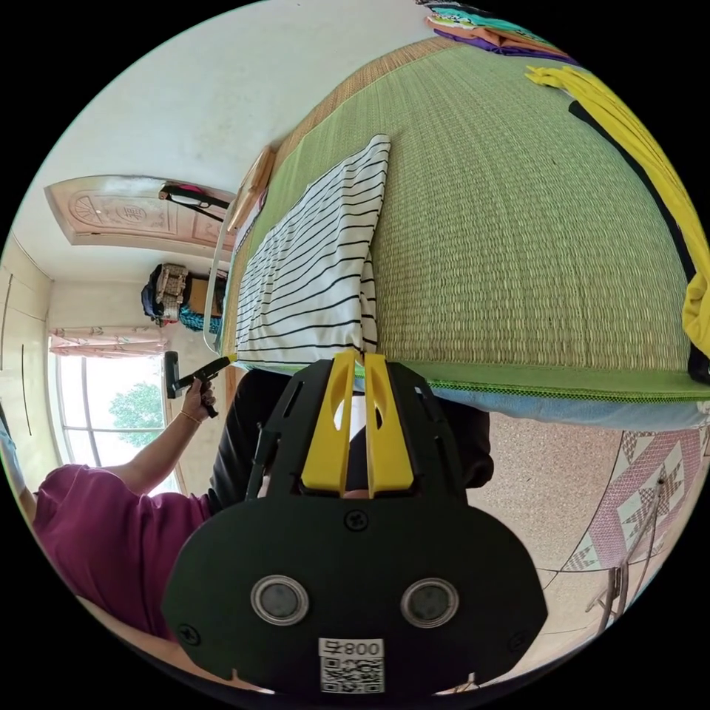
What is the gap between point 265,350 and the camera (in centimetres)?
41.0

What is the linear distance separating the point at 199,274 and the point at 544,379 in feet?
10.648

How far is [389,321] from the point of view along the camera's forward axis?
0.723 ft

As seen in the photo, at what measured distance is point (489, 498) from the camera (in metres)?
0.626

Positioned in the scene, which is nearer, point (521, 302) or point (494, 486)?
point (521, 302)

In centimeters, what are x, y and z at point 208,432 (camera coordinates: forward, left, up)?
(265.9, 234.1, -111.8)

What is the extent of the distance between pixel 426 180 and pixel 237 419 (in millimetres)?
660

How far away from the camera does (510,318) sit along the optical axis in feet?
0.445

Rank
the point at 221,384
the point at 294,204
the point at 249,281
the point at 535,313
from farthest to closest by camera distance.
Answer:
the point at 221,384
the point at 249,281
the point at 294,204
the point at 535,313

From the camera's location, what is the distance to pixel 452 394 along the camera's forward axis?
0.591 feet

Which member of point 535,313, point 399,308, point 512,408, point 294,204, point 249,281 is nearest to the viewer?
point 535,313

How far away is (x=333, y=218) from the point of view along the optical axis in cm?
29.2

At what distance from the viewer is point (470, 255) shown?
159mm

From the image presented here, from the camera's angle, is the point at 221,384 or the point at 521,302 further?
the point at 221,384

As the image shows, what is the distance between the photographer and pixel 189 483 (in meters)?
2.297

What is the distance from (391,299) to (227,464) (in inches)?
22.33

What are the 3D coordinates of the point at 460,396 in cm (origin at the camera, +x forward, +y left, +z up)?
(17.8, -9.4, -3.3)

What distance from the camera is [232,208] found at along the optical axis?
3.122 ft

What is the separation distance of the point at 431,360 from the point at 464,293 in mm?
67

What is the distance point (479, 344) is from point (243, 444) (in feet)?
1.865

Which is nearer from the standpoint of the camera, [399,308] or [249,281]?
[399,308]

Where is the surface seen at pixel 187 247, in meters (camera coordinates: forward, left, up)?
(1.622, 1.880, 1.241)

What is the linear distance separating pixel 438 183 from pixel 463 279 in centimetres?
13.7
